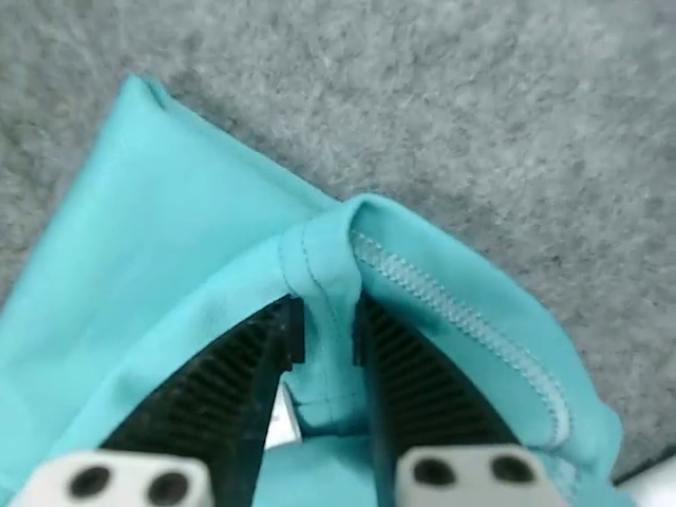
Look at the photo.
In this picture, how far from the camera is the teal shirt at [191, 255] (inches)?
5.0 in
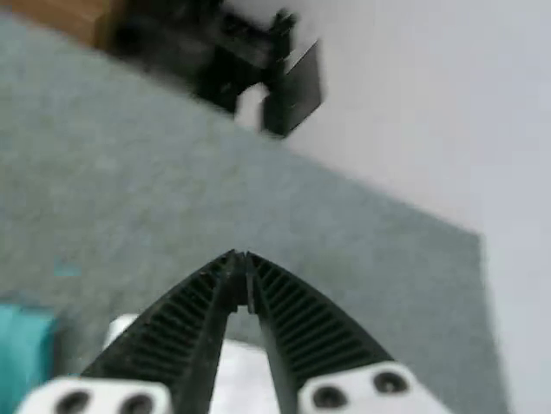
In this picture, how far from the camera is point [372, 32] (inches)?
33.8 in
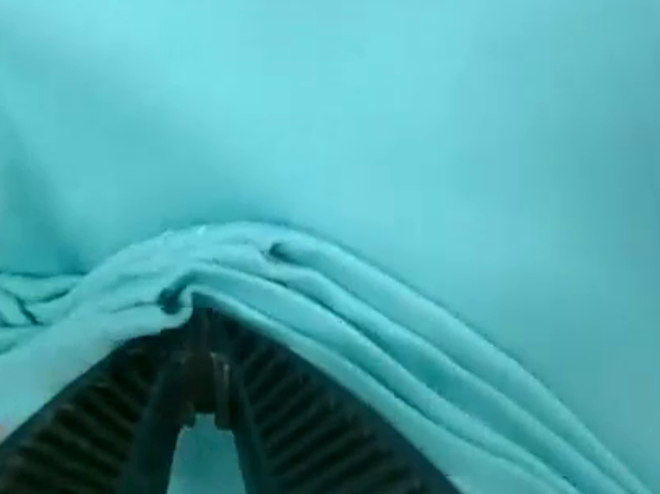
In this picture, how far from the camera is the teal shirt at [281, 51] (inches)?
4.4 in
